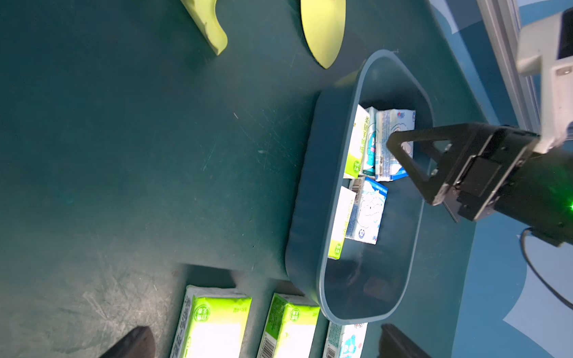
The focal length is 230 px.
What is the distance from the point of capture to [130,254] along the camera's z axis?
149 millimetres

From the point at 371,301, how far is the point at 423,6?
413 mm

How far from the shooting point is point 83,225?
132mm

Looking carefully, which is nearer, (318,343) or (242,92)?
(242,92)

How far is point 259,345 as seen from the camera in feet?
0.732

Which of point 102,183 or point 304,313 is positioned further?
point 304,313

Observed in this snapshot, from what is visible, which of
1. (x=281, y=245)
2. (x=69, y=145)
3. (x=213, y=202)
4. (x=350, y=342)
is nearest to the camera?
(x=69, y=145)

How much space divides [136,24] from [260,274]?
210mm

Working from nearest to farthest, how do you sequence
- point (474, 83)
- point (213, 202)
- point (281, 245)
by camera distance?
point (213, 202) → point (281, 245) → point (474, 83)

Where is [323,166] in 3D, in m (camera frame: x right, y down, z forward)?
(0.032, -0.009, 0.208)

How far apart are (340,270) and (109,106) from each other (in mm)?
284

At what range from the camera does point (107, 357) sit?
0.066 metres

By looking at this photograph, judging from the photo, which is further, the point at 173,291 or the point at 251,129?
the point at 251,129

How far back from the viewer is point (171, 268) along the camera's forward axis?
166 millimetres

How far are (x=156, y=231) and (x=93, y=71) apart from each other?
4.07 inches

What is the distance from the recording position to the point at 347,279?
0.971 ft

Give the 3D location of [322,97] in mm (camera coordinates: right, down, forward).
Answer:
(34, -75, 236)

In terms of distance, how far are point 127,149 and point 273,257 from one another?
15.6 centimetres

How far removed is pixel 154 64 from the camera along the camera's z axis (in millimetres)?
155

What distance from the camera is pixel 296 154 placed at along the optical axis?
241 mm

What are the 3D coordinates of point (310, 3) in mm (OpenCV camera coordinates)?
(21, -157, 233)

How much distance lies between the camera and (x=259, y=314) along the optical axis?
0.725ft

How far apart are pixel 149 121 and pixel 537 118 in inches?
29.82
